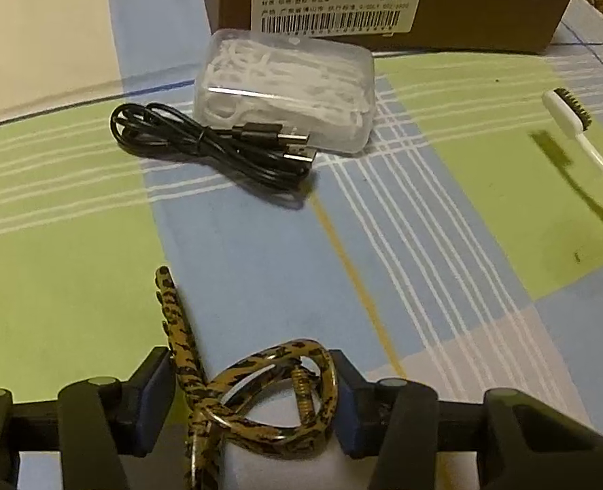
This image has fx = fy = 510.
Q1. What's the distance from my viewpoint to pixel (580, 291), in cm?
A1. 22.4 cm

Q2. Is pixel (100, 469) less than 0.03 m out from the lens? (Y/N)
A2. N

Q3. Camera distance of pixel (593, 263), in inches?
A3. 9.2 in

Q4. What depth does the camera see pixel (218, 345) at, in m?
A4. 0.185 m

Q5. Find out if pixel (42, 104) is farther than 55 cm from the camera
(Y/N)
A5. N

